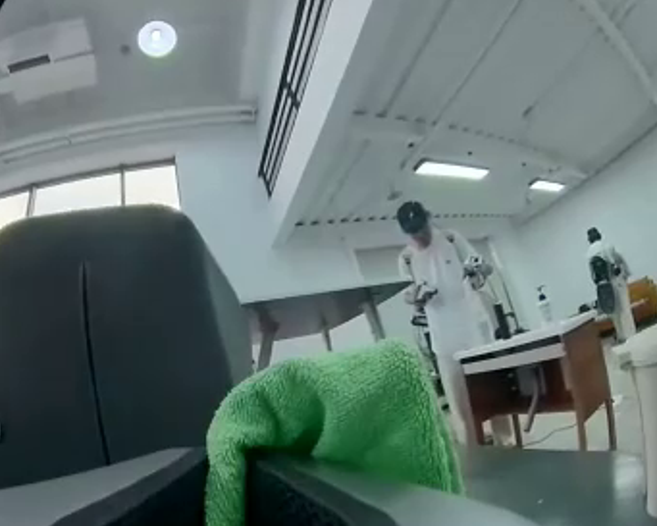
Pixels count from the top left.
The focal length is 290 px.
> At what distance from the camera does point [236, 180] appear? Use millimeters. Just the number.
4397
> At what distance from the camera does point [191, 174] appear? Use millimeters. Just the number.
4218
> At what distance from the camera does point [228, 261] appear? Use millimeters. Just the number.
3805
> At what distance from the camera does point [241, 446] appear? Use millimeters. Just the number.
80
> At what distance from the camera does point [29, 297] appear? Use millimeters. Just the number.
237
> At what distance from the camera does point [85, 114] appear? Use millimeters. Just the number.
3436
